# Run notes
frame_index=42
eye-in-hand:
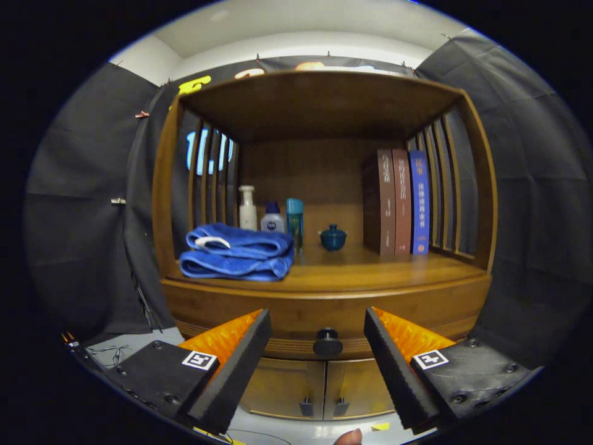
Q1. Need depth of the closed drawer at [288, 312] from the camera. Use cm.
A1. 24.1 cm

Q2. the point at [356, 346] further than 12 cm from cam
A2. Yes

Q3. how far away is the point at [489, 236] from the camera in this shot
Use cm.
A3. 20.8 cm

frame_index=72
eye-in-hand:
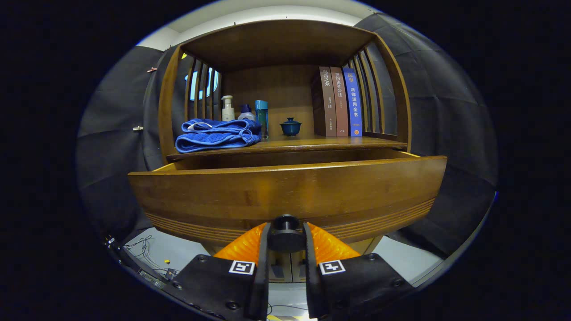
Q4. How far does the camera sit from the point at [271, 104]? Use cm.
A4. 54.1 cm

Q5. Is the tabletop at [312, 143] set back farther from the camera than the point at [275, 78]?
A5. No

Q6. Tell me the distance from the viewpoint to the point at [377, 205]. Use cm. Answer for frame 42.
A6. 43.7 cm

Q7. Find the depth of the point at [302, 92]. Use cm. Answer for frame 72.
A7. 52.5 cm

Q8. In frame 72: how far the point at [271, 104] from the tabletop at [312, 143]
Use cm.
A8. 38.9 cm

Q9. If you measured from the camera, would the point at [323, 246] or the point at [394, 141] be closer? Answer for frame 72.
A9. The point at [323, 246]

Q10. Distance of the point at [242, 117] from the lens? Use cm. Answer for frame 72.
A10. 45.3 cm

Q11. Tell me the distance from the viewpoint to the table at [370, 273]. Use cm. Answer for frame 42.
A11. 30.5 cm

